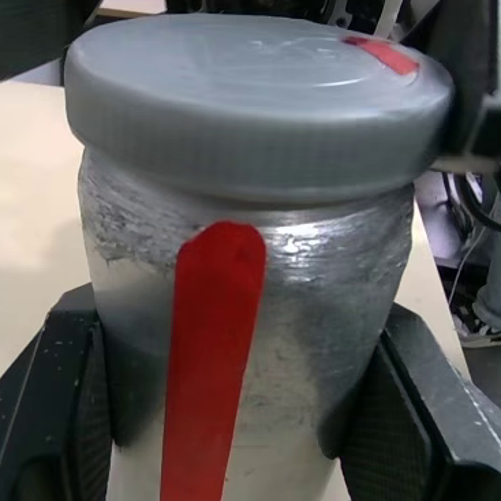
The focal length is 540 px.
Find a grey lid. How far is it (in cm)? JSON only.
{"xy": [270, 129], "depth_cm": 5.3}
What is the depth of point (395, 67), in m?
0.066
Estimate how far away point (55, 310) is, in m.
0.078
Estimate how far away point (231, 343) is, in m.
0.062
